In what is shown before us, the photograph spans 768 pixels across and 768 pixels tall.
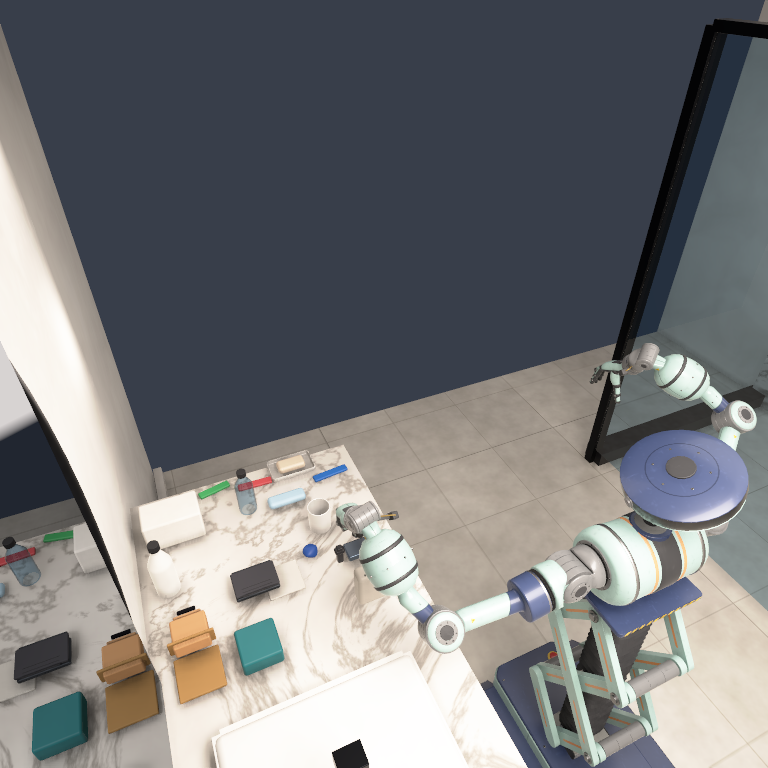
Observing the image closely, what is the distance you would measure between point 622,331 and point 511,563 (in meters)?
1.278

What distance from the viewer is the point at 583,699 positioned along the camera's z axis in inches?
69.72

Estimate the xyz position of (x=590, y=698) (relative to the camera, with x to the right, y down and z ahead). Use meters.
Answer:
(0.643, 0.979, 1.821)

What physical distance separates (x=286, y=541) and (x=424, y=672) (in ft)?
1.964

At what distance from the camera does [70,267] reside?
215.1 centimetres

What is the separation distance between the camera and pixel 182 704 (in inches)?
58.38

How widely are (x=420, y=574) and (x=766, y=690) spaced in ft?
4.891

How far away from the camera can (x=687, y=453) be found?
138.4 centimetres

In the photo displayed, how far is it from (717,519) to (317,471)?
1.297 meters

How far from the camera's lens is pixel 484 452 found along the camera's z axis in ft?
11.512

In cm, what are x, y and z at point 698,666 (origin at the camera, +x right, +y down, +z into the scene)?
(132.7, 119.2, 246.8)

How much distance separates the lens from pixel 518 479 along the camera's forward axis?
333.1 cm

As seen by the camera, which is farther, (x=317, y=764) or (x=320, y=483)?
(x=320, y=483)

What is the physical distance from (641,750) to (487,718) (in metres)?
1.032

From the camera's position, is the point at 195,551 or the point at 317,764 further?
the point at 195,551

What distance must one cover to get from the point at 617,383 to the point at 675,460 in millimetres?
529

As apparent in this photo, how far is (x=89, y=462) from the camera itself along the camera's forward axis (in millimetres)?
1484

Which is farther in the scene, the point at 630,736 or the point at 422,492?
the point at 422,492

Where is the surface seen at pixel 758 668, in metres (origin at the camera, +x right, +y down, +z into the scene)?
(1.575, 1.196, 2.460)

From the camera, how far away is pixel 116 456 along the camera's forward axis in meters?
2.016

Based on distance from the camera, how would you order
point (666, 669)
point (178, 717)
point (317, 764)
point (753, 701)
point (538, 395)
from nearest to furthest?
point (317, 764) < point (178, 717) < point (666, 669) < point (753, 701) < point (538, 395)

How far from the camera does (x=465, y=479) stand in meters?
3.332

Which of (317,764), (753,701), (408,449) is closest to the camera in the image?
(317,764)
